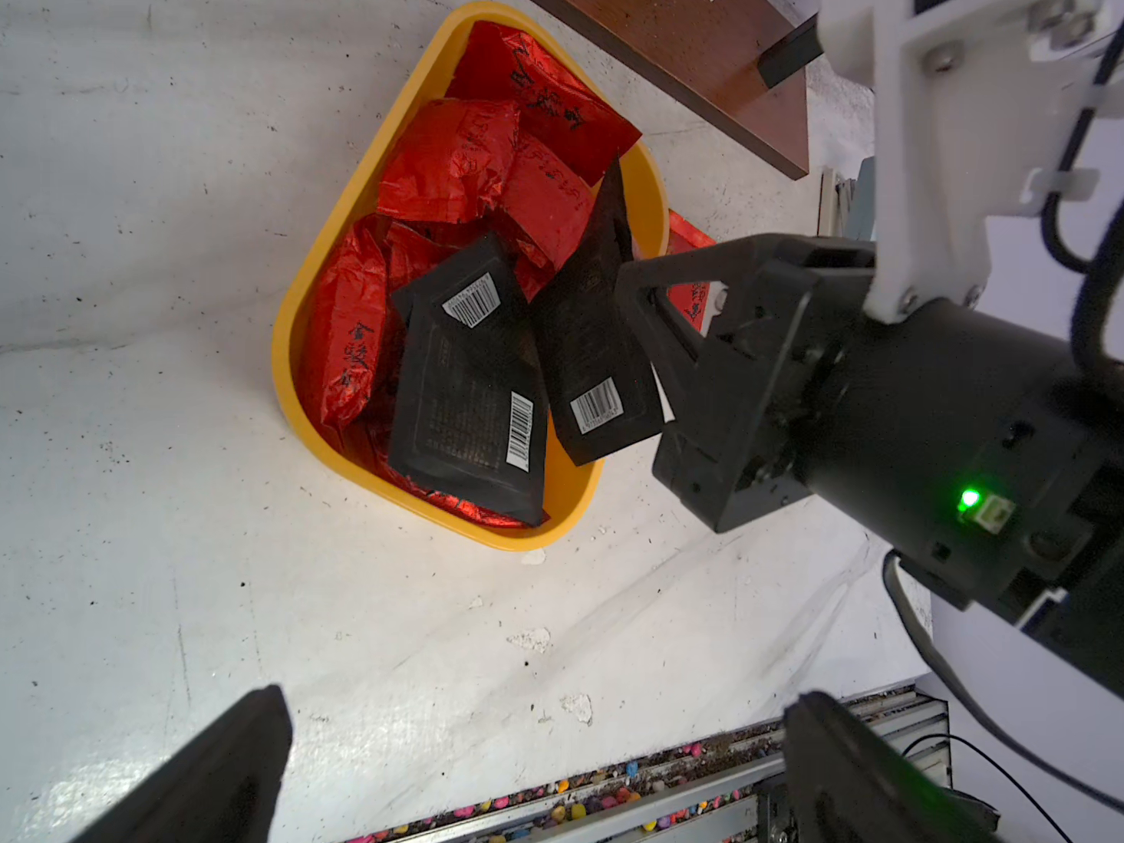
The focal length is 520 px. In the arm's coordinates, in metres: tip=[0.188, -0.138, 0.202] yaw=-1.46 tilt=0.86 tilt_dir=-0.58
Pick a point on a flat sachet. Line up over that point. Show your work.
Flat sachet: pixel (596, 350)
Going straight down, the gripper lands at: (309, 595)
Gap right in the image ≈ 0.093 m
Gap up in the image ≈ 0.103 m
Image right, in the arm's axes = (cos(yaw), sin(yaw)) = (cos(-1.46), sin(-1.46)) = (0.111, -0.994)
Image up, in the arm's axes = (-sin(yaw), cos(yaw)) = (0.994, 0.111)
Move = gap right × image right + gap up × image up = 0.093 × (0.111, -0.994) + 0.103 × (0.994, 0.111) = (0.113, -0.081) m
Goal = tip + move = (0.188, -0.138) + (0.113, -0.081) = (0.301, -0.219) m
Length of the move = √(0.113² + (-0.081)²) = 0.139 m
Lined up before moving (within 0.02 m)? 0.139 ≥ 0.02, so no
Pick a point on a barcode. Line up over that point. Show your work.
Barcode: pixel (519, 432)
Going straight down, the gripper lands at: (309, 595)
Gap right in the image ≈ 0.081 m
Gap up in the image ≈ 0.073 m
Image right, in the arm's axes = (cos(yaw), sin(yaw)) = (cos(-1.46), sin(-1.46)) = (0.111, -0.994)
Image up, in the arm's axes = (-sin(yaw), cos(yaw)) = (0.994, 0.111)
Move = gap right × image right + gap up × image up = 0.081 × (0.111, -0.994) + 0.073 × (0.994, 0.111) = (0.082, -0.072) m
Goal = tip + move = (0.188, -0.138) + (0.082, -0.072) = (0.270, -0.210) m
Length of the move = √(0.082² + (-0.072)²) = 0.109 m
Lined up before moving (within 0.02 m)? 0.109 ≥ 0.02, so no
